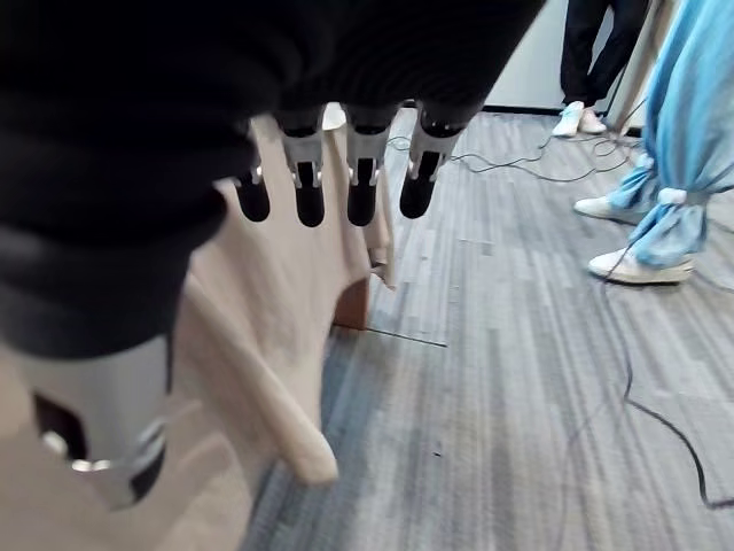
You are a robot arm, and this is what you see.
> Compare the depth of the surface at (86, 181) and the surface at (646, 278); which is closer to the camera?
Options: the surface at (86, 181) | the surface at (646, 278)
the surface at (86, 181)
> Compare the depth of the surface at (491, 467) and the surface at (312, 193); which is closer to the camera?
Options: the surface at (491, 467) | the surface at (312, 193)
the surface at (312, 193)
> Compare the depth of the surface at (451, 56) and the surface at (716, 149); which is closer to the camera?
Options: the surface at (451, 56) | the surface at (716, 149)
the surface at (451, 56)
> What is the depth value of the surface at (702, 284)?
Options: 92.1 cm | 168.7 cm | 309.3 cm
92.1 cm
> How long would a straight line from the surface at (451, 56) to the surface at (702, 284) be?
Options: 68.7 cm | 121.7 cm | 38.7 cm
121.7 cm
